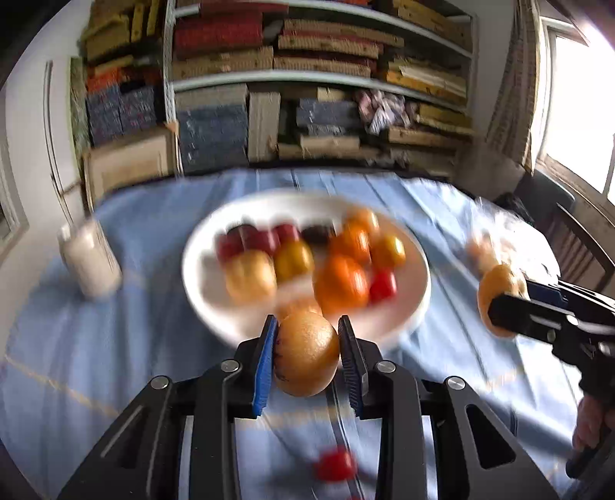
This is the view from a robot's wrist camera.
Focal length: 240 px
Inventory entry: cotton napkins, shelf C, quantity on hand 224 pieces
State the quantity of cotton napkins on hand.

224 pieces

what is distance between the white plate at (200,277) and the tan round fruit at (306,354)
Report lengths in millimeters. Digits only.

159

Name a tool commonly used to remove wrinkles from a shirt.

A clothes iron

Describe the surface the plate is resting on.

The plate is on a table covered with a blue cloth.

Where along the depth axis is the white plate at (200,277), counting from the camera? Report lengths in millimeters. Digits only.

216

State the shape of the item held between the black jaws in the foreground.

It is round, close to a ball or an egg in shape.

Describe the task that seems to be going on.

A gripper is holding a round tan item near a plate of fruit, apparently to move it.

